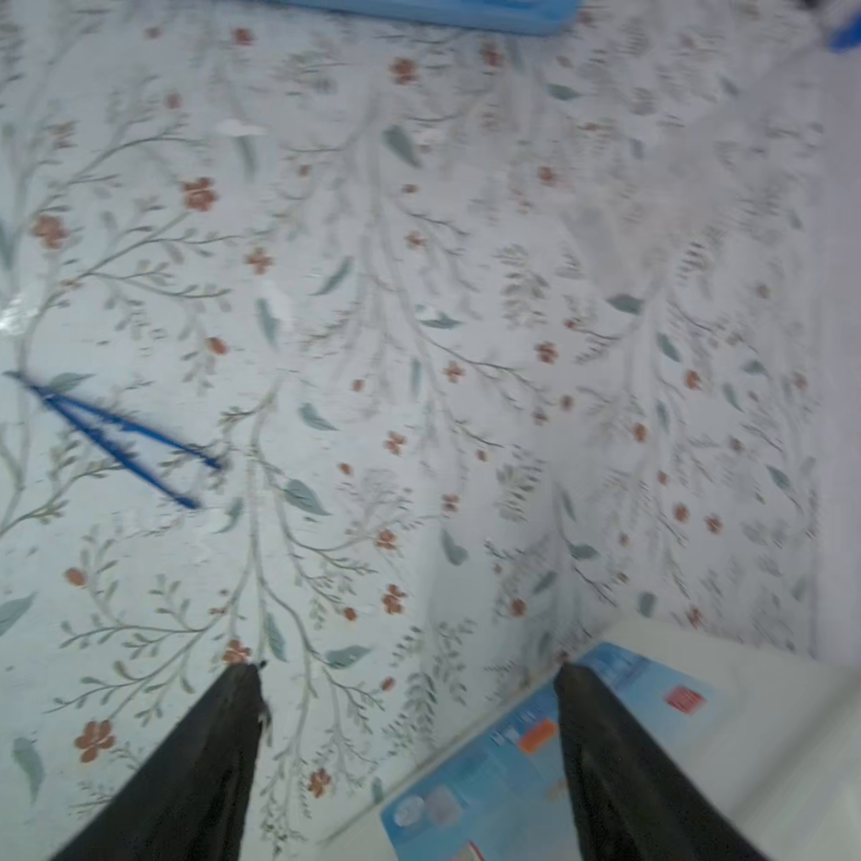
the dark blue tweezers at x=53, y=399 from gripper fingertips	244 millimeters
